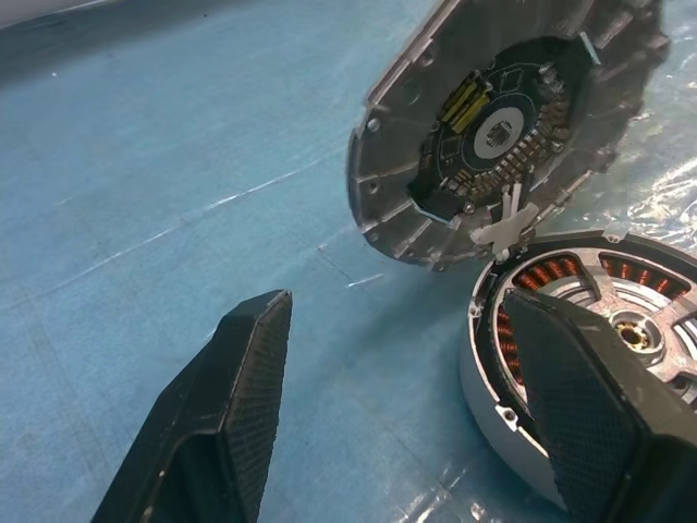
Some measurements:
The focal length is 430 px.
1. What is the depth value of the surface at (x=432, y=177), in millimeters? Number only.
141
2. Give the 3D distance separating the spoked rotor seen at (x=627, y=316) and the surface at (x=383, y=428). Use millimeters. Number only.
88
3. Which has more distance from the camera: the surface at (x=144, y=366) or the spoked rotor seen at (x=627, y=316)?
surface at (x=144, y=366)
